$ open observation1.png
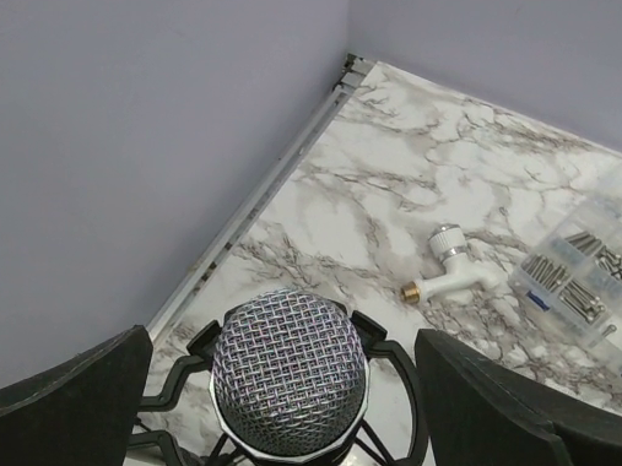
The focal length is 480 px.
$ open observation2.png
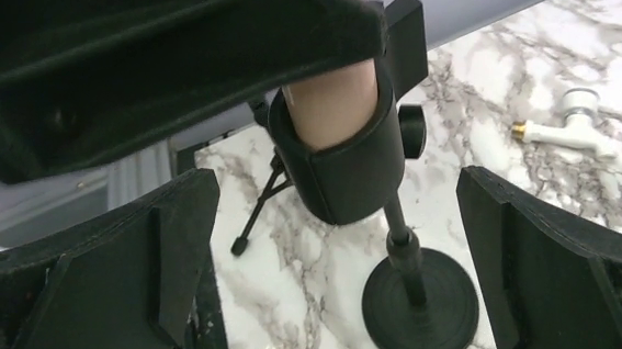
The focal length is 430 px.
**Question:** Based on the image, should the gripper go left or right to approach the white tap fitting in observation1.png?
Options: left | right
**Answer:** right

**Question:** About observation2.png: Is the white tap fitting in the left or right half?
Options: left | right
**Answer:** right

